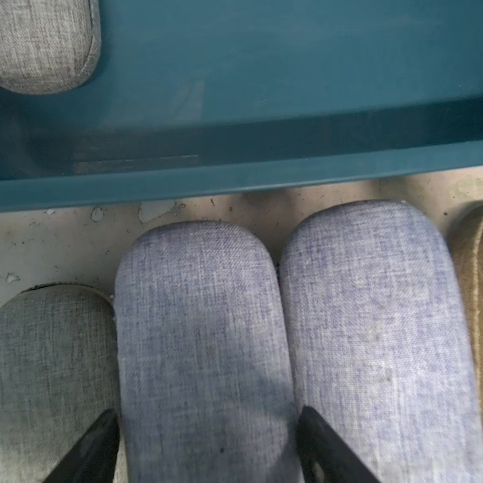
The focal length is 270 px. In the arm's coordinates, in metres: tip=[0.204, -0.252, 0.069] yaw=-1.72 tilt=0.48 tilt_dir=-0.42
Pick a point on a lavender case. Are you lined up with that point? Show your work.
Lavender case: at (202, 335)
Going straight down, the gripper lands at: (208, 408)
Offset right in the picture ≈ -0.003 m
Offset up in the picture ≈ 0.026 m
Picture right, in the arm's axes = (cos(yaw), sin(yaw)) = (cos(-1.72), sin(-1.72)) = (-0.149, -0.989)
Picture up, in the arm's axes = (-sin(yaw), cos(yaw)) = (0.989, -0.149)
Move = offset right × picture right + offset up × picture up = -0.003 × (-0.149, -0.989) + 0.026 × (0.989, -0.149) = (0.026, -0.001) m
Goal = tip + move = (0.204, -0.252) + (0.026, -0.001) = (0.230, -0.253) m
Length of the move = √(0.026² + (-0.001)²) = 0.026 m
Lined up (within 0.02 m)? 0.026 ≥ 0.02, so no
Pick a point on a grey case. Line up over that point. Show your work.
Grey case: at (51, 355)
Going straight down, the gripper lands at: (208, 408)
Offset right in the picture ≈ -0.063 m
Offset up in the picture ≈ 0.012 m
Picture right, in the arm's axes = (cos(yaw), sin(yaw)) = (cos(-1.72), sin(-1.72)) = (-0.149, -0.989)
Picture up, in the arm's axes = (-sin(yaw), cos(yaw)) = (0.989, -0.149)
Move = offset right × picture right + offset up × picture up = -0.063 × (-0.149, -0.989) + 0.012 × (0.989, -0.149) = (0.021, 0.061) m
Goal = tip + move = (0.204, -0.252) + (0.021, 0.061) = (0.225, -0.191) m
Length of the move = √(0.021² + 0.061²) = 0.065 m
Lined up to begin with (within 0.02 m)? 0.065 ≥ 0.02, so no
